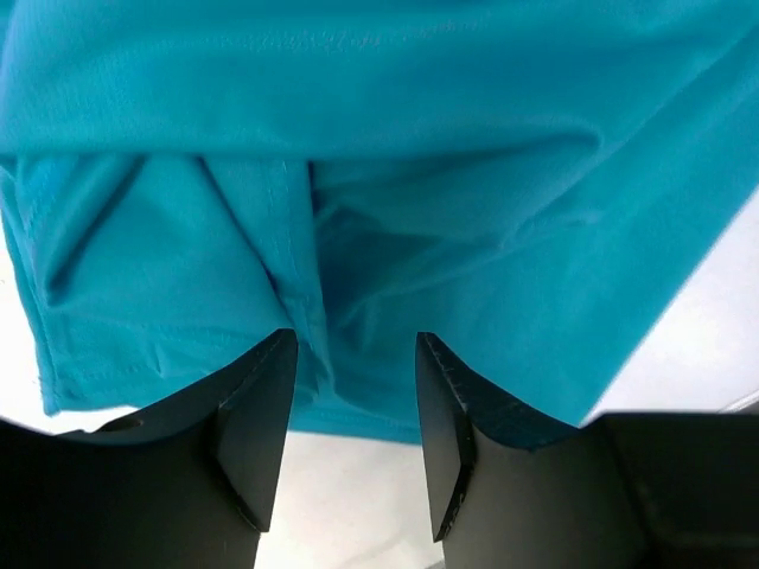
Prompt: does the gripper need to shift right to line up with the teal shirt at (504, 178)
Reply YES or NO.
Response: YES.

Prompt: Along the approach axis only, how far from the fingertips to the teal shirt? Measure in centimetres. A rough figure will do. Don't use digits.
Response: Four centimetres.

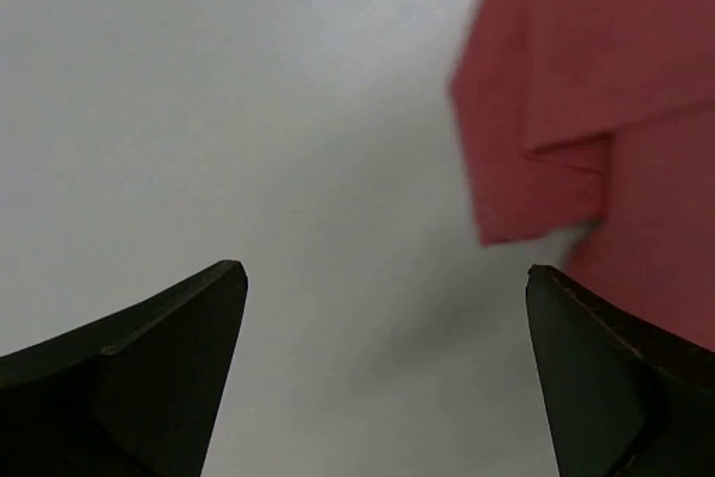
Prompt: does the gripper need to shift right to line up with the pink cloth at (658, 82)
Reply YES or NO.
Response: YES.

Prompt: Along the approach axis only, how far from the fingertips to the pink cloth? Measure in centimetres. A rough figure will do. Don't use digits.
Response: Thirteen centimetres.

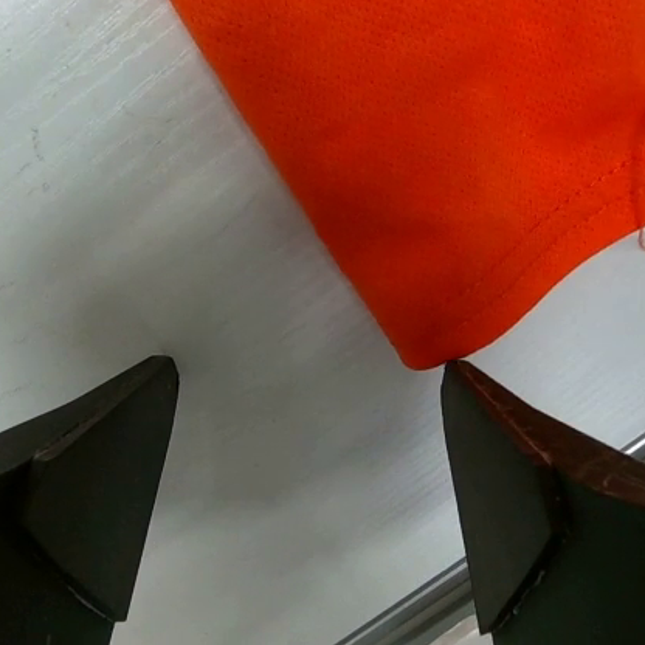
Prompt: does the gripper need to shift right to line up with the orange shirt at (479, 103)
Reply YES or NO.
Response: YES.

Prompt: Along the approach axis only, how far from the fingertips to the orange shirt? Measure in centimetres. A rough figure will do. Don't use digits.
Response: Four centimetres.

